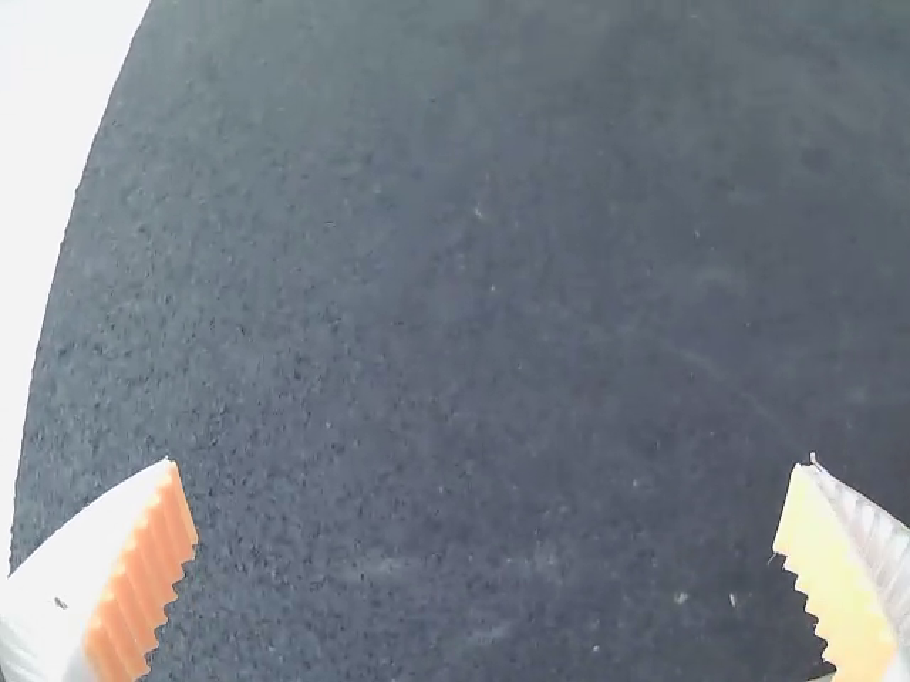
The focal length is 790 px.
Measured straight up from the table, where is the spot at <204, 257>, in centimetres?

Approx. 0.0 cm

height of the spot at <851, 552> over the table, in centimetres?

Approx. 17.4 cm

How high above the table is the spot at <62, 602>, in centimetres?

Approx. 18.9 cm

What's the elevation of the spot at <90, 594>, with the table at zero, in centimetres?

Approx. 18.7 cm

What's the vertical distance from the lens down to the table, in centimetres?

Approx. 27.8 cm

